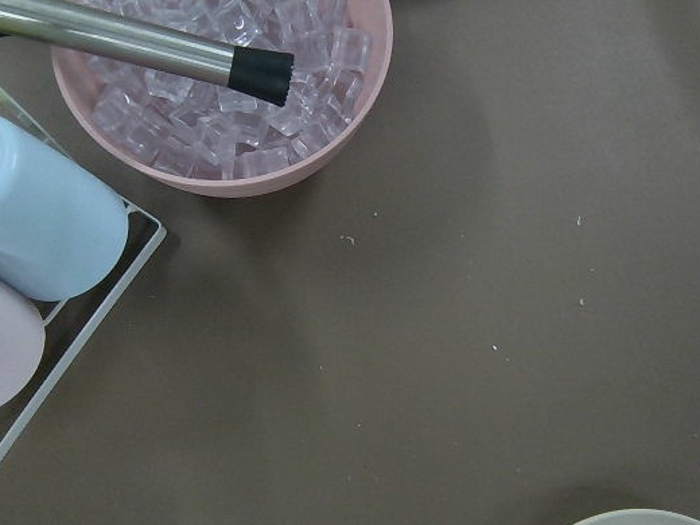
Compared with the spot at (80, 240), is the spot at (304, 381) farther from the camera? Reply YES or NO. YES
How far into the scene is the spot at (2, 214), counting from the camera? 27.9 cm
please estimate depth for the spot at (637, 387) 42.1 cm
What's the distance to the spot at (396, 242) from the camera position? 44.2 cm
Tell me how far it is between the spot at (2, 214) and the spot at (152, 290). 15.7 cm
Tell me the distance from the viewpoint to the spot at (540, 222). 44.9 cm
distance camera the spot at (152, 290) 42.9 cm
